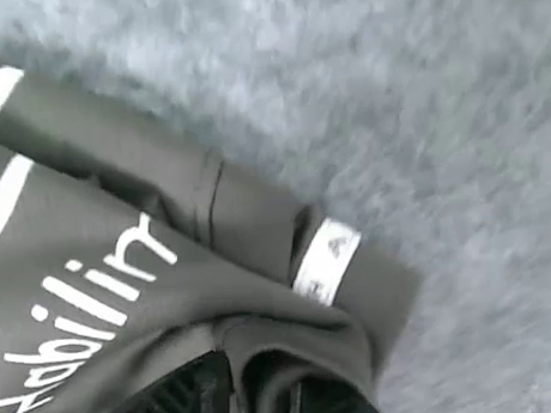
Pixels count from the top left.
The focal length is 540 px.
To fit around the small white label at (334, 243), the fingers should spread 1.1 centimetres.
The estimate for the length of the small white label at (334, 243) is 2.1 centimetres.
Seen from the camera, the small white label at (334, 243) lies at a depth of 13.5 centimetres.
